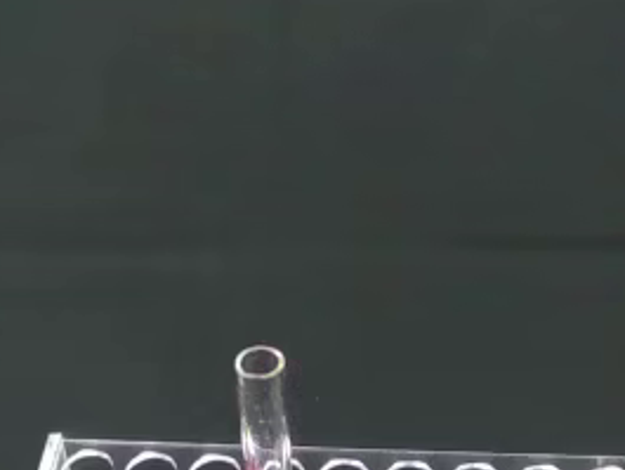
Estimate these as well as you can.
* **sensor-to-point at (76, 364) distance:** 66.8 cm
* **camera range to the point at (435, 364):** 65.8 cm
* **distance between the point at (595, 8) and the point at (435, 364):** 31.7 cm
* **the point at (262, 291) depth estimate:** 70.0 cm
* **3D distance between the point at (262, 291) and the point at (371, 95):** 17.0 cm
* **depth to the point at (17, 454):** 62.8 cm
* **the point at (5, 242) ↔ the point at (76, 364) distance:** 10.2 cm
